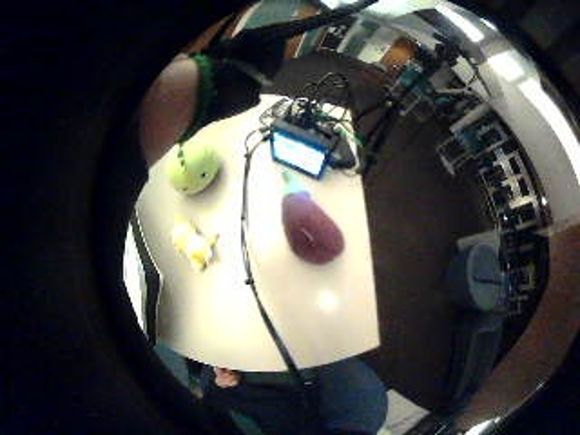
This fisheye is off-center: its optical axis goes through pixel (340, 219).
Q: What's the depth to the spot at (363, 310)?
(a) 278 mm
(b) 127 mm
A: a
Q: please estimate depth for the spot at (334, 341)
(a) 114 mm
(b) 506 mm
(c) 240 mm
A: c
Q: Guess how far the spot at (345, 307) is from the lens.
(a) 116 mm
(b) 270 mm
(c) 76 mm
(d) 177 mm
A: b
